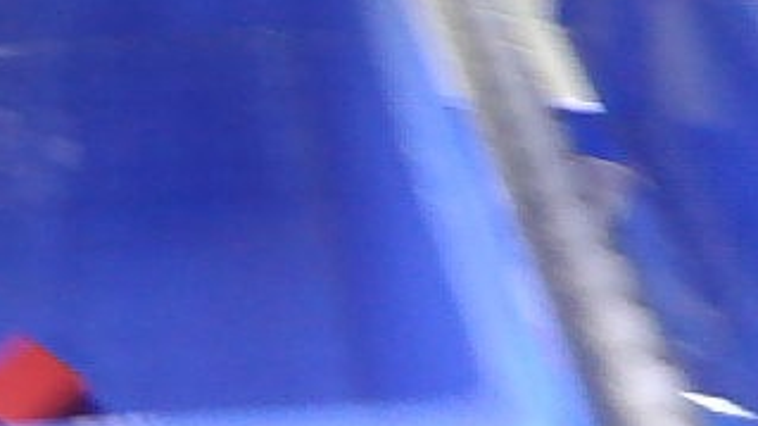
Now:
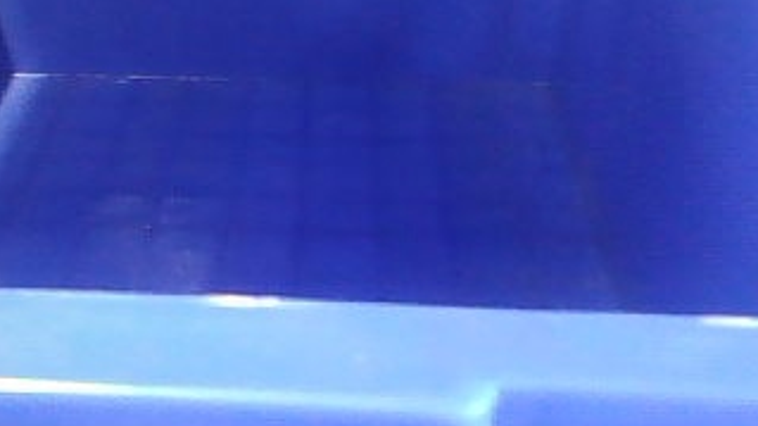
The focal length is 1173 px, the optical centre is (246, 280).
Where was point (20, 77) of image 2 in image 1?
out of view
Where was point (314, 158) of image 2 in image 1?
[81, 124]
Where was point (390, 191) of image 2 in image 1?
[143, 152]
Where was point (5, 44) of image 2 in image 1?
out of view
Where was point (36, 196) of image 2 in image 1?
out of view
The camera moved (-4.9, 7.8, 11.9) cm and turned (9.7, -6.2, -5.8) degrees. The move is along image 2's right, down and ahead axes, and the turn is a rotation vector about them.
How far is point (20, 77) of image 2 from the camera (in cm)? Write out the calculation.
Match in image 1: out of view, so can't triangulate
Estimated depth: about 63.1 cm
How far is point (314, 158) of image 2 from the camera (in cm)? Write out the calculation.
Match in image 1: (81, 124)
Lens distortion: small
Without the rotation = (81, 124) rotated by (-9.7, 6.2, 5.8) degrees = (216, 315)
Shift in y = 315 - 158 = 157 px
Pixels from centre = 315 - 280 = 35 px
Depth = (focal length * move down - pixels from centre * move ahead) / shift = (1173 * 7.8 - 35 * 11.9) / 157 = (9149.4 - 416.5) / 157 = 8732.9 / 157 = 55.6 cm
